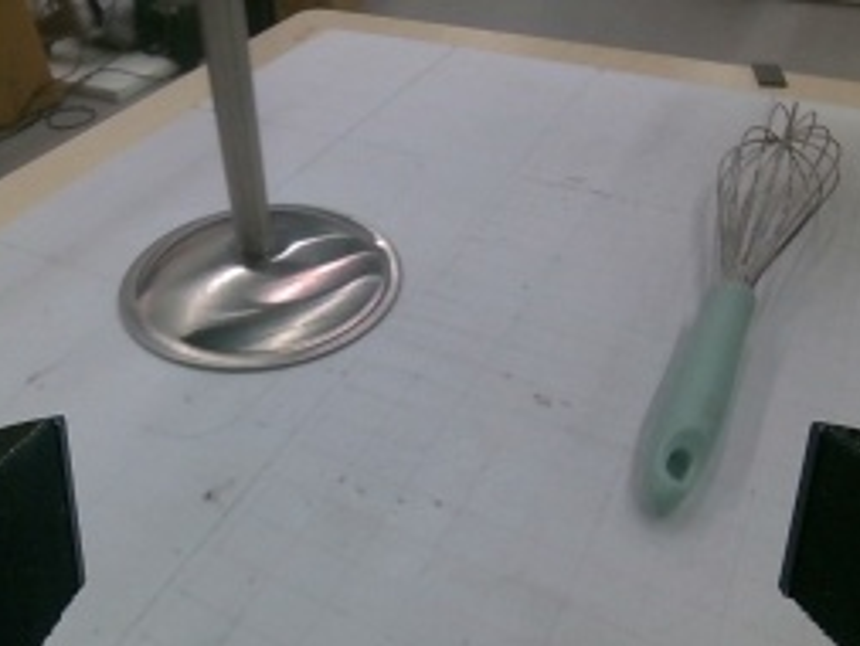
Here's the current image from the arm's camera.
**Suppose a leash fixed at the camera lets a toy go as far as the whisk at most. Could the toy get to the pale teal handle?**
yes

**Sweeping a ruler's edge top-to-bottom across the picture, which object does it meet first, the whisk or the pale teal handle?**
the whisk

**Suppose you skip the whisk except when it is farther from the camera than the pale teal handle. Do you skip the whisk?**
no

